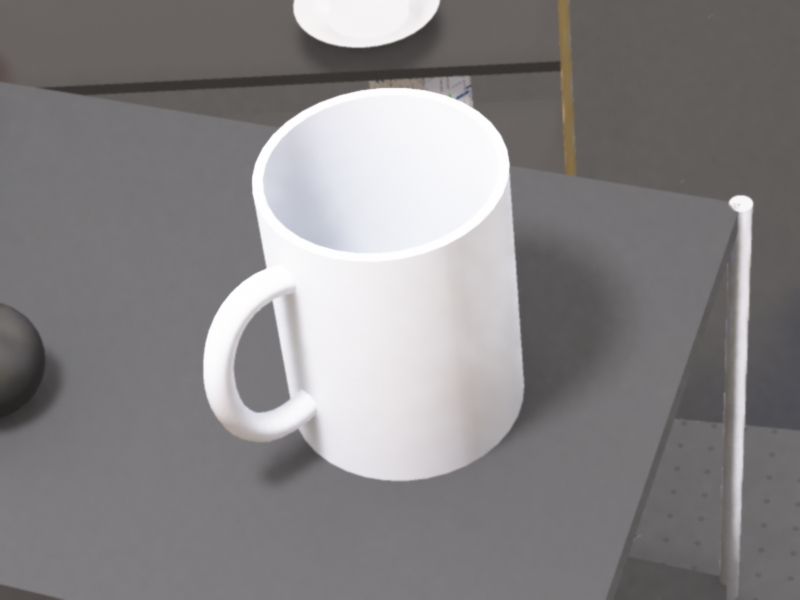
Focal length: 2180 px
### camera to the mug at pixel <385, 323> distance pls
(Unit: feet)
2.3 feet

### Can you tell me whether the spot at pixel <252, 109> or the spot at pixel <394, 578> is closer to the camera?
the spot at pixel <394, 578>

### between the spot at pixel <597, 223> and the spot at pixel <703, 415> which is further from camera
the spot at pixel <703, 415>

